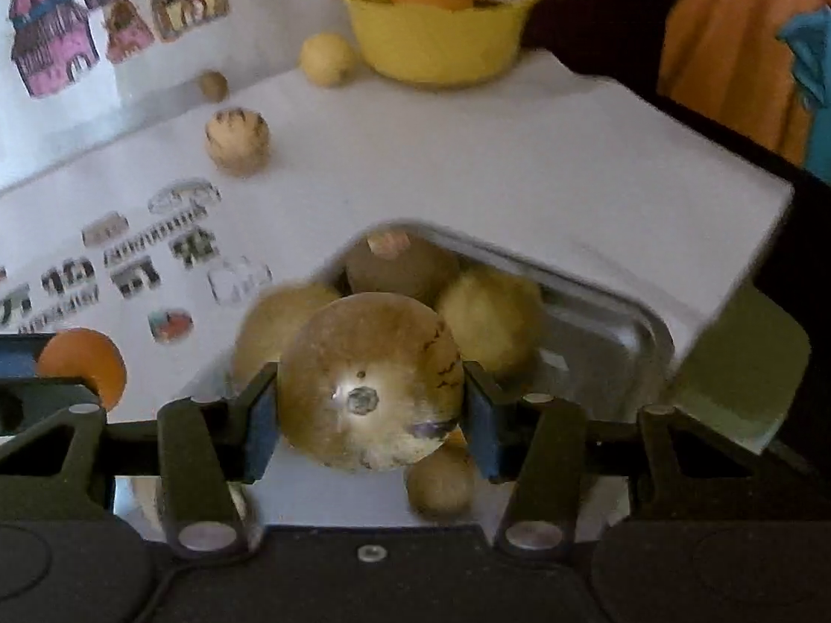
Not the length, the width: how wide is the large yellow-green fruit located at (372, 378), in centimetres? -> 4.3 centimetres
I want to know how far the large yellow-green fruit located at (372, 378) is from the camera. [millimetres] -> 117 millimetres
